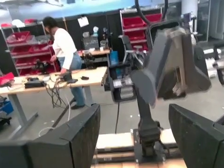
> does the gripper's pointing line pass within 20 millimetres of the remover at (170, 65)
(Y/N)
N
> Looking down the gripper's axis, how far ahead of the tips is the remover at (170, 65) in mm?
10 millimetres
